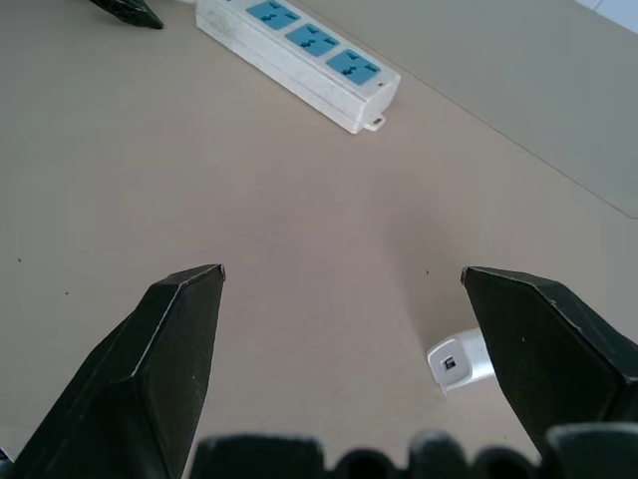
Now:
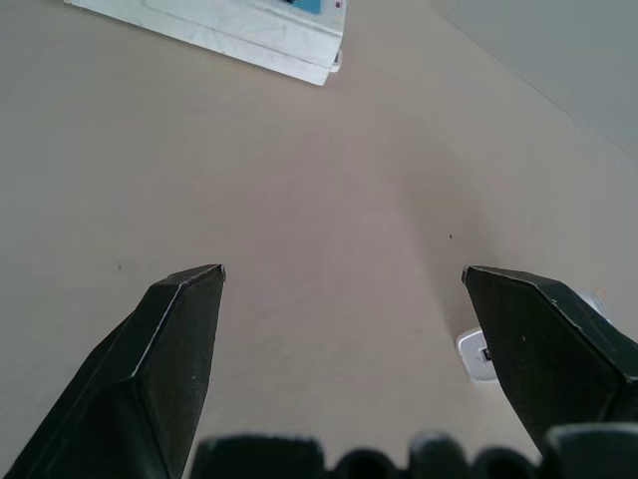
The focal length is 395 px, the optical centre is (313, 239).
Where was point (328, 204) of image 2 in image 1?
[335, 246]
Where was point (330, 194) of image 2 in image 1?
[337, 238]
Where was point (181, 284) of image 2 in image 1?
on the gripper
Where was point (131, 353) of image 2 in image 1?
on the gripper
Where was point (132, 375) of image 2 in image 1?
on the gripper
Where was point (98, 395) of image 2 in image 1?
on the gripper
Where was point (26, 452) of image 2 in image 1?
on the gripper
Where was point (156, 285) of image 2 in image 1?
on the gripper
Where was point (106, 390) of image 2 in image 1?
on the gripper
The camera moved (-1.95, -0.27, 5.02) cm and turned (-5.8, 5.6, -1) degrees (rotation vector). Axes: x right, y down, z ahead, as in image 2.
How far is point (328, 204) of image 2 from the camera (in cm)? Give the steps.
Same point in image 1: (335, 246)
Lens distortion: small
Without the rotation = (335, 246) rotated by (5.8, -5.6, 1) degrees = (297, 206)
Disparity in x = 297 - 328 = -31 px
Pixels from centre = 297 - 313 = -16 px
Depth = (focal length * move right - pixels from centre * move ahead) / disparity = (395 * (-1.95) - (-16) * 5.02) / (-31) = (-770.25 - (-80.32)) / (-31) = -689.93 / (-31) = 22.3 cm
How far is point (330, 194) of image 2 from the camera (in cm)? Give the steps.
Same point in image 1: (337, 238)
Lens distortion: small
Without the rotation = (337, 238) rotated by (5.8, -5.6, 1) degrees = (299, 198)
Disparity in x = 299 - 330 = -31 px
Pixels from centre = 299 - 313 = -14 px
Depth = (focal length * move right - pixels from centre * move ahead) / disparity = (395 * (-1.95) - (-14) * 5.02) / (-31) = (-770.25 - (-70.28)) / (-31) = -699.97 / (-31) = 22.6 cm
